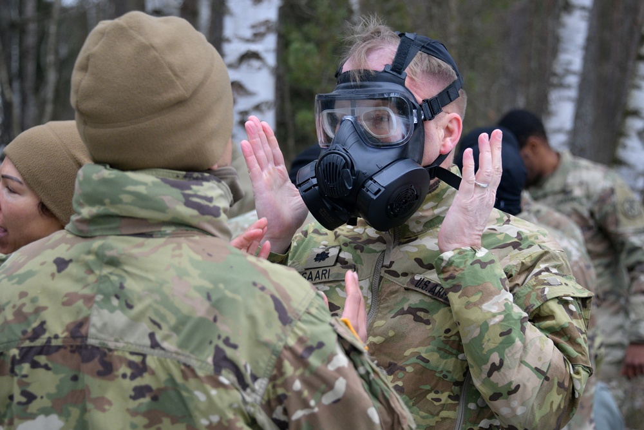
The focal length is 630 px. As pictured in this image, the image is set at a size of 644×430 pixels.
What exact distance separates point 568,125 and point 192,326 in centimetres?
864

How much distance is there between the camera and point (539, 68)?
587 inches

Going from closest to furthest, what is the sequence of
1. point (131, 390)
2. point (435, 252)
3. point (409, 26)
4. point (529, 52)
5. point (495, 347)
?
1. point (131, 390)
2. point (495, 347)
3. point (435, 252)
4. point (409, 26)
5. point (529, 52)

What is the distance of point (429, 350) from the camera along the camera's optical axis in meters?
2.10

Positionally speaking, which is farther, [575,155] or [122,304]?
[575,155]

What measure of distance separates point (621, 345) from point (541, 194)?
1.52 meters

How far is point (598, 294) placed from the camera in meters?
5.23

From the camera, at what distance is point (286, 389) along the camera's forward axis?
1.47m

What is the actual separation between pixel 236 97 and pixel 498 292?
3.85 metres

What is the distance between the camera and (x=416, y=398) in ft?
6.88

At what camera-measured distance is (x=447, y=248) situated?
6.78ft

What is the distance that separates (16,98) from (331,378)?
32.6ft

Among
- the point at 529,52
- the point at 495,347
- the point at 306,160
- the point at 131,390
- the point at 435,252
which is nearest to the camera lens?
the point at 131,390

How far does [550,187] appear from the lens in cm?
555

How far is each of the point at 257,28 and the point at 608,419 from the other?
4.09m

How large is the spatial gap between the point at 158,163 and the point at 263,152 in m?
0.93

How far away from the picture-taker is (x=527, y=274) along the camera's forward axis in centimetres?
214

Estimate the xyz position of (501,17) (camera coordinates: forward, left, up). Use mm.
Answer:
(16234, -4619, 5075)

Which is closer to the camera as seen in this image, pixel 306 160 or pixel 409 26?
pixel 306 160

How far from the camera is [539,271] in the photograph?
6.93ft

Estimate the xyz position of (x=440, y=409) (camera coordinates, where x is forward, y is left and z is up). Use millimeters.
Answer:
(2078, -392, -639)

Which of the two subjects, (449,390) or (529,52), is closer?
(449,390)

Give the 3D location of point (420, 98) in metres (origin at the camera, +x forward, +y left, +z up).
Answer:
(2.27, -0.36, 0.42)
